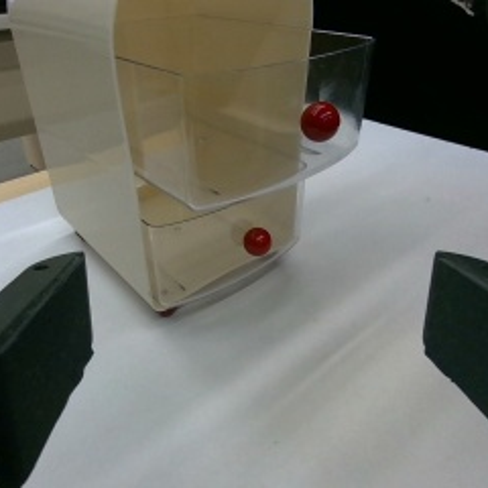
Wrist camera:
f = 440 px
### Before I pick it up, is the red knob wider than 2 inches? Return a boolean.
false

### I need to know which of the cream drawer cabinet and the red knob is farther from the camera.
the cream drawer cabinet

